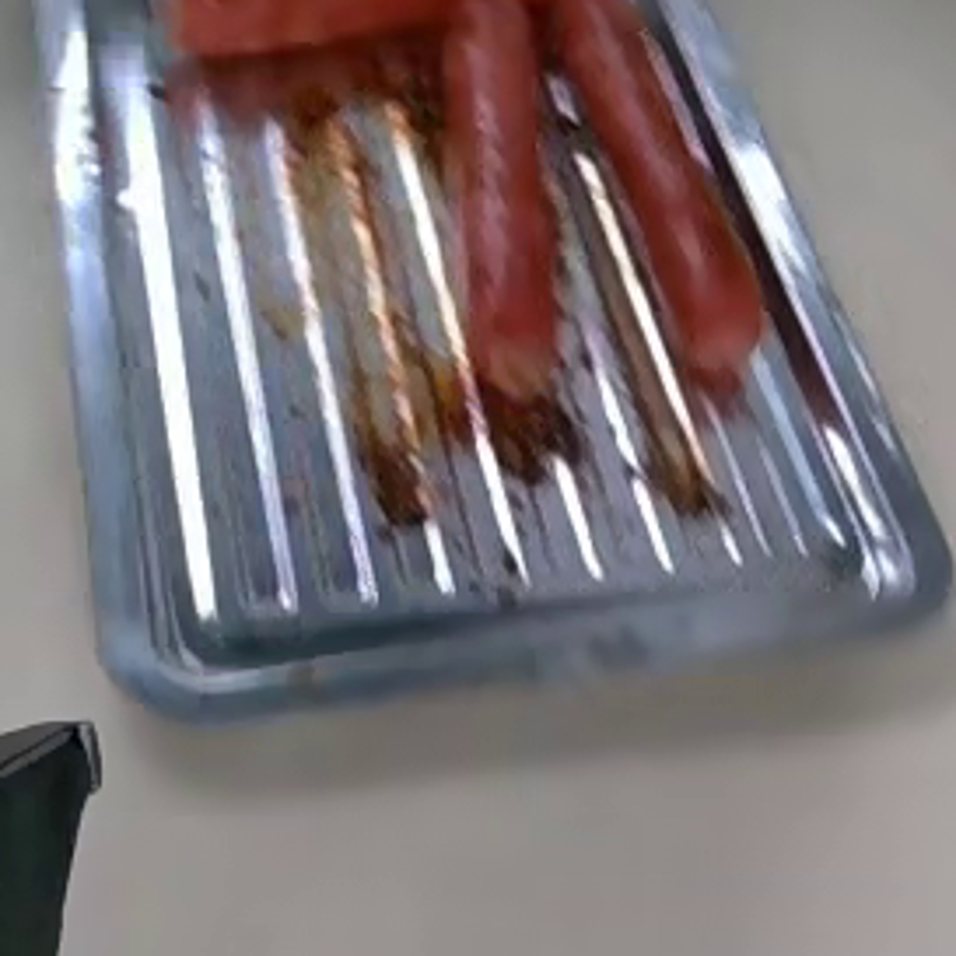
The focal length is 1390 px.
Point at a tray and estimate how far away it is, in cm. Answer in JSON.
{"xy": [313, 516], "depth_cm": 22.5}
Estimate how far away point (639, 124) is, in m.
0.269
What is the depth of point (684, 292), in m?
0.254
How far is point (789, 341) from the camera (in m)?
0.264
